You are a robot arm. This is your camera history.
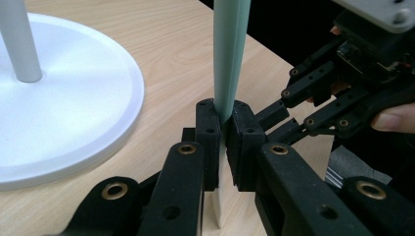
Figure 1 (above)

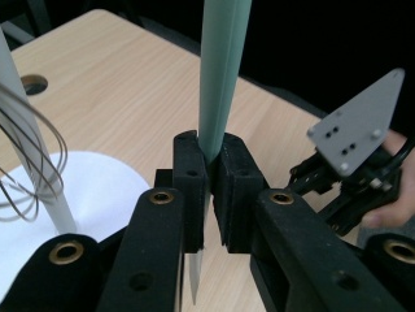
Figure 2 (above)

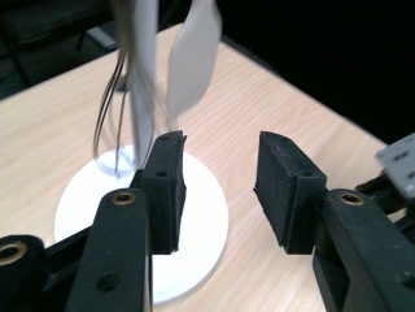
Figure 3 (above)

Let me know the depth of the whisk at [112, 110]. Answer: 45.4 cm.
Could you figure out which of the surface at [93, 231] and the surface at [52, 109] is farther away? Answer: The surface at [52, 109].
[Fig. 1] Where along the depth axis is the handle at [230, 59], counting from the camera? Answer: 7.7 cm.
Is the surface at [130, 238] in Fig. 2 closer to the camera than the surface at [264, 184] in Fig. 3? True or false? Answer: True.
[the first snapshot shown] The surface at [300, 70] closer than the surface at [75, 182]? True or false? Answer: False.
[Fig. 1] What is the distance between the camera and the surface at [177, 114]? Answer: 24.6 cm.
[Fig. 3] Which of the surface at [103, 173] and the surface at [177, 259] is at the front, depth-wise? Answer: The surface at [177, 259].
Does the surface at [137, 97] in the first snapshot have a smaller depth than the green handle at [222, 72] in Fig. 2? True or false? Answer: False.
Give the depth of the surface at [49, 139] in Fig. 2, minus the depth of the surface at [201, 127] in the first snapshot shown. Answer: 28.2 cm.
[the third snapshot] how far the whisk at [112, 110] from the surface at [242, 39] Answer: 114.3 cm.
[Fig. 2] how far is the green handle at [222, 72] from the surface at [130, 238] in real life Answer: 4.8 cm.
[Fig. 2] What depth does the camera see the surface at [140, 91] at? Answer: 45.7 cm.
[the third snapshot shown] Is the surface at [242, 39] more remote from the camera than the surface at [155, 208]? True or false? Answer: True.
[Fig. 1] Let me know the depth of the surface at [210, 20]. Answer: 43.6 cm.
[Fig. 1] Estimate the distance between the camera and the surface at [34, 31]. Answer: 23.4 cm.
